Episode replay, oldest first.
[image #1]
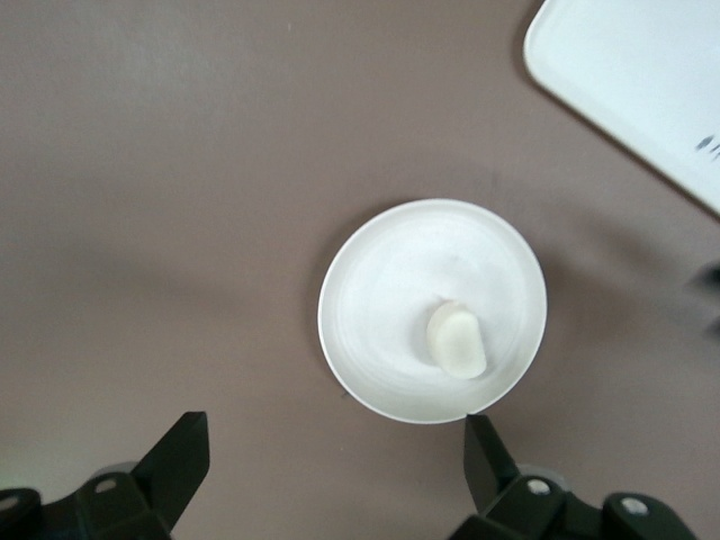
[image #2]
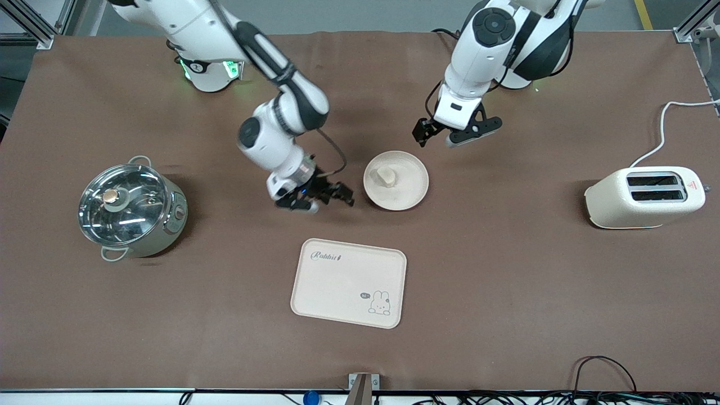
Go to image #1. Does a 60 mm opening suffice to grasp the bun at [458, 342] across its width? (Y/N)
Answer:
Y
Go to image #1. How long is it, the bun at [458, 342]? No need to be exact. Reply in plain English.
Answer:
The span of the bun at [458, 342] along its longest direction is 67 mm.
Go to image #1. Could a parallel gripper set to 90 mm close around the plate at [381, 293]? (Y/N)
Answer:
N
